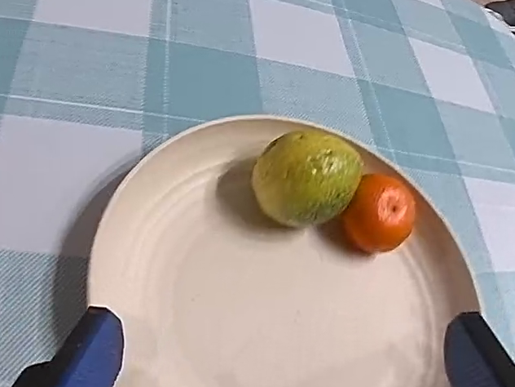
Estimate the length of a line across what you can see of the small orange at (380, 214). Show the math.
Real span ≈ 4.1 cm
Edge pixels: (362, 250), (399, 180)
Span in pixels = √((399 − 362)² + (250 − 180)²) = 79 px
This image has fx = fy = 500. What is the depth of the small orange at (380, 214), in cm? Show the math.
Depth = focal length × real span ÷ span in pixels = 500 × 4.1 ÷ 79 = 25.9 cm
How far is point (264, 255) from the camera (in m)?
0.244
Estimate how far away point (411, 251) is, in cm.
27.8
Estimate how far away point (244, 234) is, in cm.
24.6
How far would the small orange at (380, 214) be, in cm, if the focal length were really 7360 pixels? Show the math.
Depth = focal length × real span ÷ span in pixels = 7360 × 4.1 ÷ 79 = 382.0 cm
